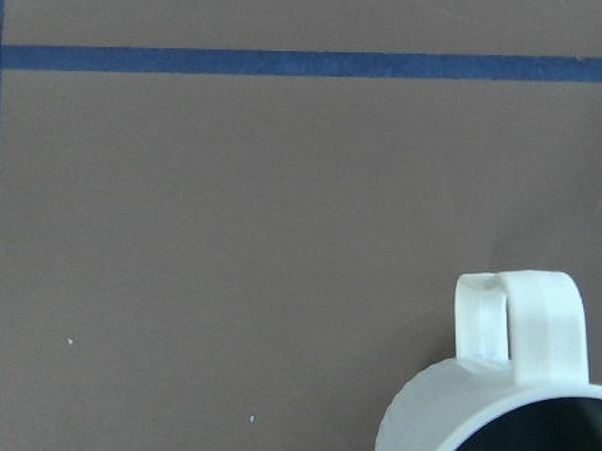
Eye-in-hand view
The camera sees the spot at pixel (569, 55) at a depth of 24 centimeters.
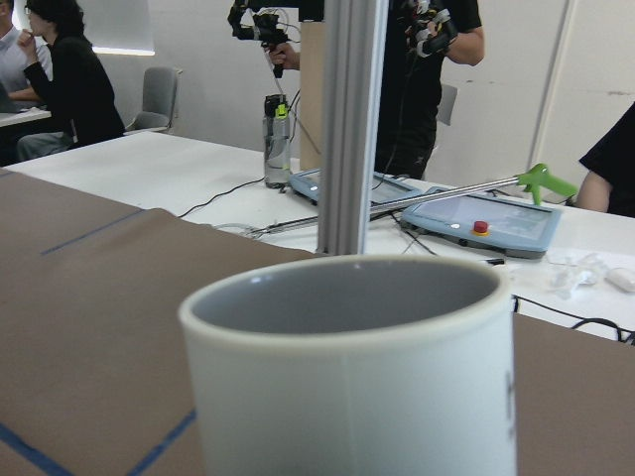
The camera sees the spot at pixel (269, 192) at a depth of 119 centimeters.
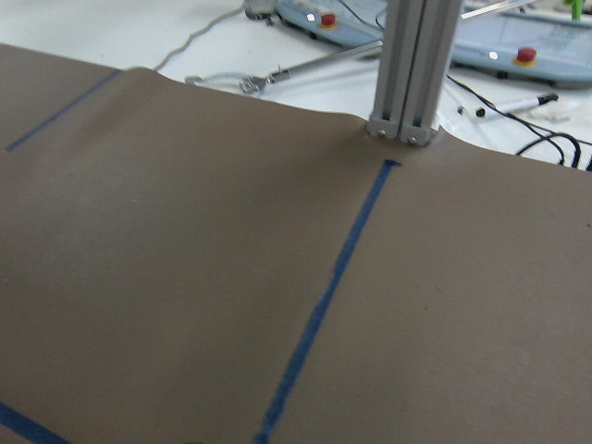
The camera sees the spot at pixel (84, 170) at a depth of 45 centimeters.
